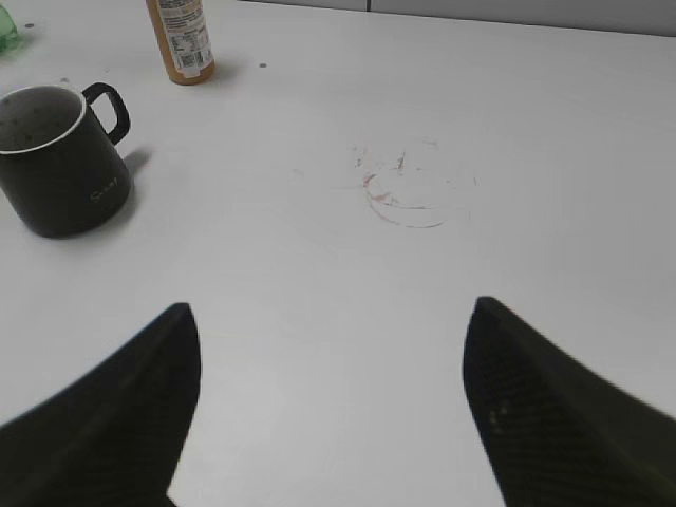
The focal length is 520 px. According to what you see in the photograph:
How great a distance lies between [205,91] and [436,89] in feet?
0.781

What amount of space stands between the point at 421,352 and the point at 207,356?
14.3 centimetres

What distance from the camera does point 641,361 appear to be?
1.114ft

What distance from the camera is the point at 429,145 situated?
1.569 feet

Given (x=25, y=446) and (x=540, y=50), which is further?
(x=540, y=50)

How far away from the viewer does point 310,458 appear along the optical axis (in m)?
0.305

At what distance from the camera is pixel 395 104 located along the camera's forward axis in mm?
519

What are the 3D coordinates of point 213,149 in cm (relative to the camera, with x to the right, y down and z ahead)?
(-11.6, -7.8, 47.9)

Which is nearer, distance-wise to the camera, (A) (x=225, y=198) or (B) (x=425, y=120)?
(A) (x=225, y=198)

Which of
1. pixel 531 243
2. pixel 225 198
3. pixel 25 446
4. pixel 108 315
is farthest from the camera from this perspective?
pixel 225 198

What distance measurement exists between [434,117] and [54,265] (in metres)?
0.354

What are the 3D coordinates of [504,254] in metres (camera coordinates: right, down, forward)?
(0.125, 0.015, 0.397)

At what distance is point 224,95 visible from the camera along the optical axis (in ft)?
1.743

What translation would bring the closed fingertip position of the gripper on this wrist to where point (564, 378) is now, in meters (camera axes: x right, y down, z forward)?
(0.038, -0.002, -0.036)

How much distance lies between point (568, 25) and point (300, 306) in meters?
0.478

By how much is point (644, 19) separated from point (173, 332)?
66.2cm

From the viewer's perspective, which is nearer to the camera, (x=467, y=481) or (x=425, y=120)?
(x=467, y=481)

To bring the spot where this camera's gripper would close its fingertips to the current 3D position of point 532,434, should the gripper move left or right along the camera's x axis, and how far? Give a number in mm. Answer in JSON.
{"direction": "right", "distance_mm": 34}

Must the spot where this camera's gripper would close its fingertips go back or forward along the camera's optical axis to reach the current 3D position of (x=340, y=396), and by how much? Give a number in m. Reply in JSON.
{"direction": "forward", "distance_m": 0.207}

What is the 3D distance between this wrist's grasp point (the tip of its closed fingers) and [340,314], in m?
0.246

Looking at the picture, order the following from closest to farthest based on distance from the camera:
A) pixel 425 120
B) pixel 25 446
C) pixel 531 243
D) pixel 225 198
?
pixel 25 446 → pixel 531 243 → pixel 225 198 → pixel 425 120

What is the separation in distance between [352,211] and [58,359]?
0.773 ft

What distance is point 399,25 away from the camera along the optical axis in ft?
2.014

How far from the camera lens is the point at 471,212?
424 mm

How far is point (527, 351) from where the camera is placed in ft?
0.308

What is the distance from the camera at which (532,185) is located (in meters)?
0.443

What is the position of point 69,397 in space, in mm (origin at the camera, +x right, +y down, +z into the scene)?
(-42, 25, 80)
